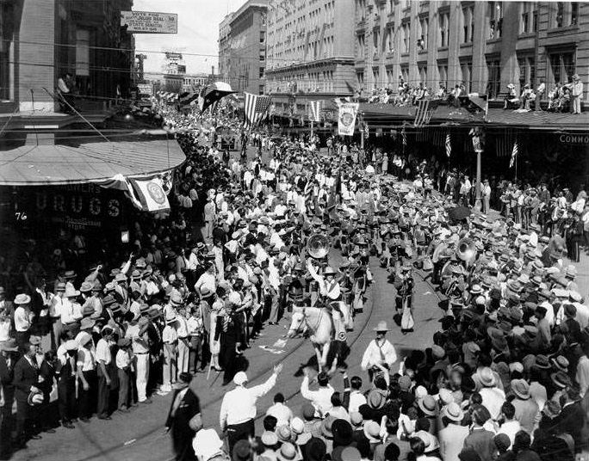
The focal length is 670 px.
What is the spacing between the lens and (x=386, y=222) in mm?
21359

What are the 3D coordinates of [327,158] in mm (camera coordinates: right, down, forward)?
(1843, -3997, 37500)

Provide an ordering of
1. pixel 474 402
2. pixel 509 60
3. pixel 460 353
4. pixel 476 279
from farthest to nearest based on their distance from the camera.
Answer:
pixel 509 60, pixel 476 279, pixel 460 353, pixel 474 402

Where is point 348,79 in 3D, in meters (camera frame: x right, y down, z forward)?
(5.60, -15.72, 70.19)

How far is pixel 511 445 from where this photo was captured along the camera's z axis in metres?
7.49

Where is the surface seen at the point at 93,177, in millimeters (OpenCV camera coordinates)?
(-4496, -1184, 15086)

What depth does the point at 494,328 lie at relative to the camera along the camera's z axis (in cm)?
1041

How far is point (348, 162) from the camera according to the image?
1548 inches

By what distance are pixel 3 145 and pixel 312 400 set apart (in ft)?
37.4

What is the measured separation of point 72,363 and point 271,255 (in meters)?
7.62

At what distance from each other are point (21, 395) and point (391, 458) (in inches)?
224

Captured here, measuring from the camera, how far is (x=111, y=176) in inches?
611

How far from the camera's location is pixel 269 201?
24656mm

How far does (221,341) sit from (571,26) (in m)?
23.3

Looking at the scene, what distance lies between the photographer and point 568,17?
29.0 m

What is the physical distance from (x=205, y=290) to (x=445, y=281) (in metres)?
5.89

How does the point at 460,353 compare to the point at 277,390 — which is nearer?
the point at 460,353

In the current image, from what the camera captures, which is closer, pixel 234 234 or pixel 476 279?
pixel 476 279

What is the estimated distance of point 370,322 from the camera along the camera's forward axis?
53.2 feet

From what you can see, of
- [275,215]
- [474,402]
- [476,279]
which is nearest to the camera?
[474,402]

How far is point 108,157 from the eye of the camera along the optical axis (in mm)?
17656

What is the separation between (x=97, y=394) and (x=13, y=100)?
10.1 metres
